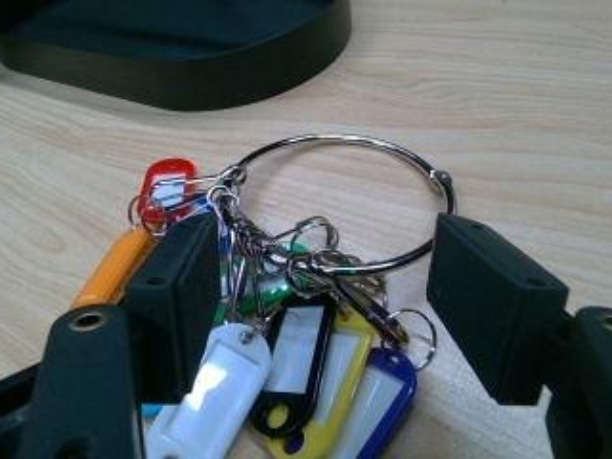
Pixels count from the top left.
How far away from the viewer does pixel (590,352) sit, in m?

Approx. 0.06 m.

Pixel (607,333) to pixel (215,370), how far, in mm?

Approx. 92 mm.

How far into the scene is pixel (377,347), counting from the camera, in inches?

Approx. 5 in.

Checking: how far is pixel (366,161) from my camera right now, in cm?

Approx. 18 cm.

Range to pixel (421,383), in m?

Approx. 0.12 m.

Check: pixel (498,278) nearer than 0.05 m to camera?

No.

